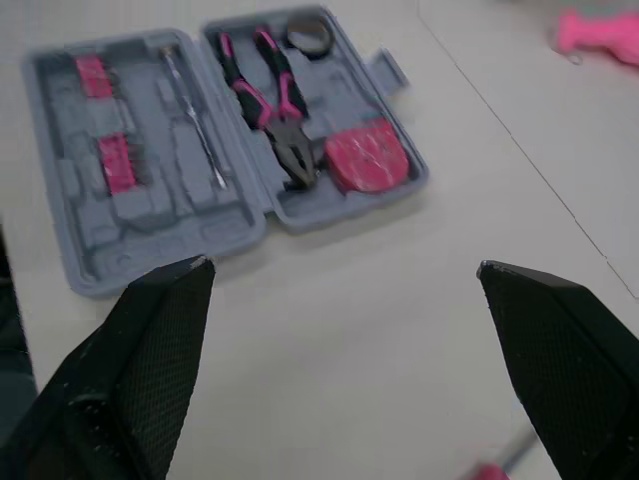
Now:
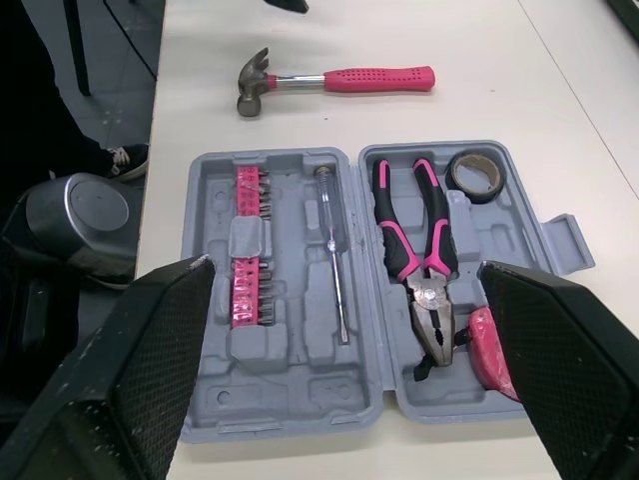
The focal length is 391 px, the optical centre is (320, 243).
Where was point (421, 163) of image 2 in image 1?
[258, 32]
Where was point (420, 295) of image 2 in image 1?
[280, 136]
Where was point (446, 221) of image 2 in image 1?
[290, 75]
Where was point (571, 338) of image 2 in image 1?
on the gripper
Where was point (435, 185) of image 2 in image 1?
[274, 48]
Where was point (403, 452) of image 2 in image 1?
[295, 261]
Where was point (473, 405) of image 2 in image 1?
[339, 205]
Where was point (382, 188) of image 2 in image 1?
[228, 56]
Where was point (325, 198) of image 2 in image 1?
[176, 74]
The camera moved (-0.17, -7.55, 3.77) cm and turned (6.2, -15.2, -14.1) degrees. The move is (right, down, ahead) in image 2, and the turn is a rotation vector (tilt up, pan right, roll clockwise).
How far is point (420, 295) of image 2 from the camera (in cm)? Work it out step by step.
In image 1: (280, 136)
Lens distortion: small
With the camera's turn undone = (280, 136) rotated by (-6.2, 15.2, 14.1) degrees = (405, 185)
Parallax in y = 185 - 295 = -110 px
Pixels from centre = 185 - 243 = -58 px
Depth = (focal length · move down - pixels from centre · move ahead) / parallax = (391 · (-7.55) - (-58) · 3.77) / (-110) = (-2952.05 - (-218.66)) / (-110) = -2733.39 / (-110) = 24.8 cm
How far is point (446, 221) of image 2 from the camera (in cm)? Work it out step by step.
In image 1: (290, 75)
Lens distortion: small
With the camera's turn undone = (290, 75) rotated by (-6.2, 15.2, 14.1) degrees = (430, 129)
Parallax in y = 129 - 221 = -92 px
Pixels from centre = 129 - 243 = -114 px
Depth = (focal length · move down - pixels from centre · move ahead) / parallax = (391 · (-7.55) - (-114) · 3.77) / (-92) = (-2952.05 - (-429.78)) / (-92) = -2522.27 / (-92) = 27.4 cm
